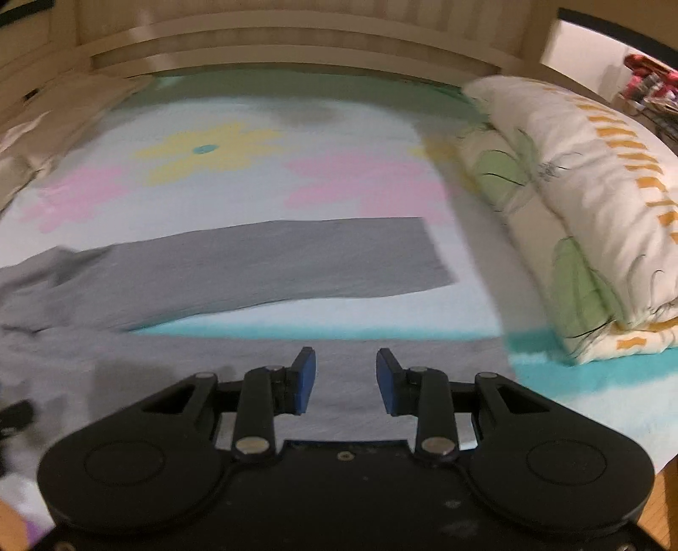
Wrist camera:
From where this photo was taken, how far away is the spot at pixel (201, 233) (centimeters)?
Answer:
Depth: 44.2 centimeters.
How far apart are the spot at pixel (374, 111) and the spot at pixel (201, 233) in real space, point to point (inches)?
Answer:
It's about 23.3 inches.
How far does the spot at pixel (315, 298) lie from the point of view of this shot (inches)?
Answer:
Maybe 14.8 inches.
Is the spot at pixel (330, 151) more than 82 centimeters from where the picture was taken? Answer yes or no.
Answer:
no
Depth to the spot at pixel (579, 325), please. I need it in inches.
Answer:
The depth is 12.2 inches.
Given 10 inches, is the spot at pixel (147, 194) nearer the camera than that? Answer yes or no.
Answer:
no
